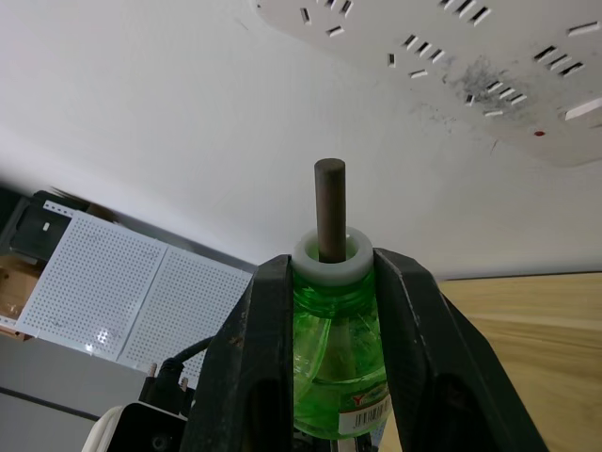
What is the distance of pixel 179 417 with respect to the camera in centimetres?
16.6

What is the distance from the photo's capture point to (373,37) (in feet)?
0.481

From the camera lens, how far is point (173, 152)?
39.6 centimetres

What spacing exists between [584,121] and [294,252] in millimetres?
136

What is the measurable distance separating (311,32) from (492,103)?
3.28 inches

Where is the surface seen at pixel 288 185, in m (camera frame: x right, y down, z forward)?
(-0.012, -0.039, 0.380)

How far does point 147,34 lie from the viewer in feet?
0.713

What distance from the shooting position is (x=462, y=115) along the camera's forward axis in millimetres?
175

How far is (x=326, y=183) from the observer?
8.4cm

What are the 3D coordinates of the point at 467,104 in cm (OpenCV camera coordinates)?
(7.5, -5.3, 16.5)

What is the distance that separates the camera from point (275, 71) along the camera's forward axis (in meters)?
0.213

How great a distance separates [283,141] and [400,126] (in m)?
0.101

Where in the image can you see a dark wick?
[327, 208]

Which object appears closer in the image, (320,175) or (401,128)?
(320,175)

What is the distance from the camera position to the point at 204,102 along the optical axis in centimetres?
27.5

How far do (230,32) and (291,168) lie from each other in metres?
0.154

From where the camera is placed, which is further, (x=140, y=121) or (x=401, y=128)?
(x=140, y=121)

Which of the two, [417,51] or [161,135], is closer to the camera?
[417,51]
